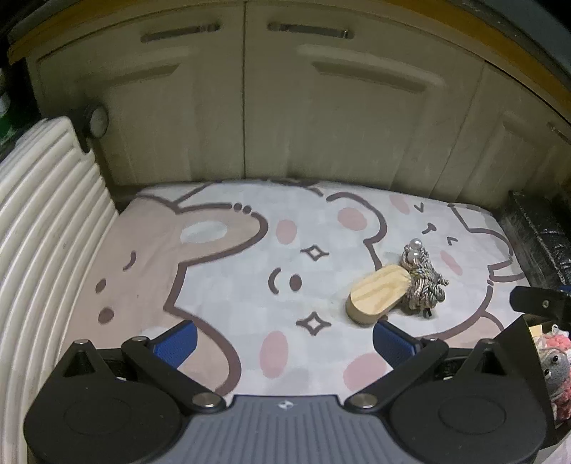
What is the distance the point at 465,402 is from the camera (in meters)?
0.05

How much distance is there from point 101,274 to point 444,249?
0.51 meters

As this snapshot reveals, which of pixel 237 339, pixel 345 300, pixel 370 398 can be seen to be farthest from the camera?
pixel 345 300

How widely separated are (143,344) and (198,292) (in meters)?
0.21

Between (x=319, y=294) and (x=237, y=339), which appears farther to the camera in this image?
(x=319, y=294)

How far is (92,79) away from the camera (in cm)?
27.1

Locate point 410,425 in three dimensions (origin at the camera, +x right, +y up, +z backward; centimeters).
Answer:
(2.8, -3.8, -4.7)

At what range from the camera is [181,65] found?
0.940 feet

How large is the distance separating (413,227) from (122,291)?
43.6 cm

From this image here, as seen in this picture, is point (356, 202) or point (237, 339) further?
point (356, 202)

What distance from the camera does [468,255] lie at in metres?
0.38

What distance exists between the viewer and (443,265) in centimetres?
35.8

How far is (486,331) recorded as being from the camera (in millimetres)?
288

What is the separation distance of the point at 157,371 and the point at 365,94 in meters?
0.41

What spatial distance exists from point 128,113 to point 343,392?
496 mm

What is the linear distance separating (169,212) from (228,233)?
105 mm

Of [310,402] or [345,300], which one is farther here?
[345,300]

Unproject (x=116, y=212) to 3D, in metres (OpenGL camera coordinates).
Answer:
(-0.279, 0.076, -0.371)

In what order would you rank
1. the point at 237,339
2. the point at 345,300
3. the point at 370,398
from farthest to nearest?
the point at 345,300 → the point at 237,339 → the point at 370,398

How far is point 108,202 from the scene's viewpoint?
13.98 inches

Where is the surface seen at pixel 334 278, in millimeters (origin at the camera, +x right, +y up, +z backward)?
(59, -25, -321)

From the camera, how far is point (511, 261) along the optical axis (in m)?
0.39

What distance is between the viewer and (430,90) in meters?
0.30
